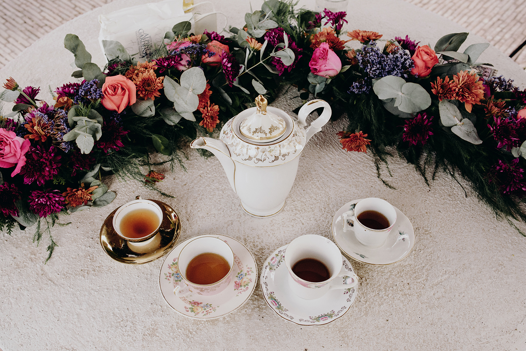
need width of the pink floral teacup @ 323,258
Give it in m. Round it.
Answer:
0.09 m
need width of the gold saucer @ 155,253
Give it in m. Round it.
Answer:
0.13 m
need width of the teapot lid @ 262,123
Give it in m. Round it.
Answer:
0.06 m
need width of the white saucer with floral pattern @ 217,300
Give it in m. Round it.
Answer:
0.14 m
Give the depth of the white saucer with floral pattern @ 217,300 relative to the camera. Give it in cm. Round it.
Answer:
60 cm
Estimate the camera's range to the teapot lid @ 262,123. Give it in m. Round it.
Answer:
0.58 m
